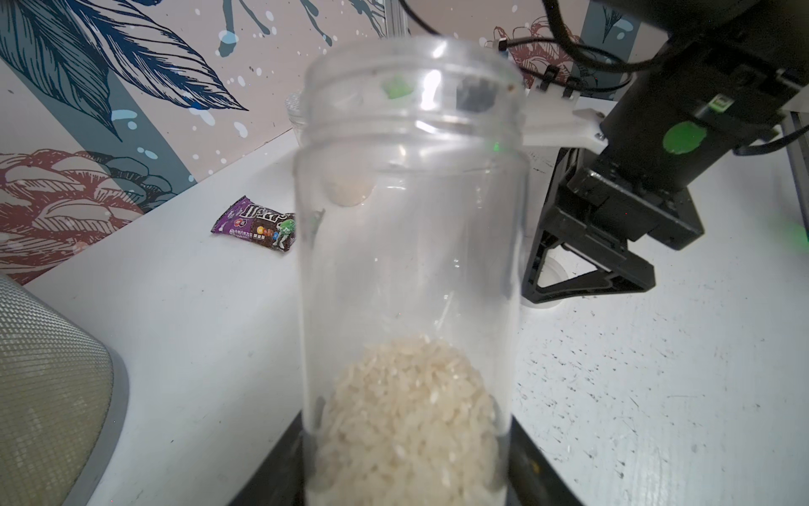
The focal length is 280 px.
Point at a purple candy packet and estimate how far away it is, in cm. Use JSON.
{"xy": [251, 222], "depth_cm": 34.6}
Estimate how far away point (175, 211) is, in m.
0.413
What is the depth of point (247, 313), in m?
0.285
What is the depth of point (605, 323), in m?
0.244
